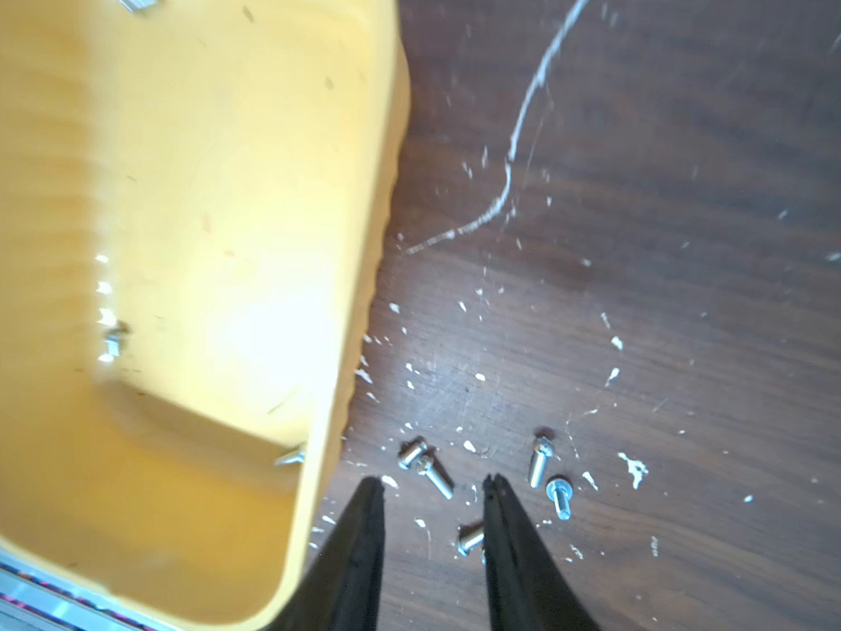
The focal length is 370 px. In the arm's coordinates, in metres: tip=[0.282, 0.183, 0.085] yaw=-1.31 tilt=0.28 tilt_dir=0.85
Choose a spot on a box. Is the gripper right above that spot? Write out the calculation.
Box: pixel (240, 168)
Where the gripper would land: (456, 368)
Error right in the picture ≈ -0.099 m
Error up in the picture ≈ 0.084 m
Picture right, in the arm's axes = (cos(yaw), sin(yaw)) = (cos(-1.31), sin(-1.31)) = (0.258, -0.966)
Picture up, in the arm's axes = (-sin(yaw), cos(yaw)) = (0.966, 0.258)
Move = error right · picture right + error up · picture up = -0.099 · (0.258, -0.966) + 0.084 · (0.966, 0.258) = (0.056, 0.117) m
New position = tip + move = (0.282, 0.183) + (0.056, 0.117) = (0.338, 0.300) m
Distance to move = √(0.056² + 0.117²) = 0.130 m
Lined up (within 0.02 m)? 0.130 ≥ 0.02, so no
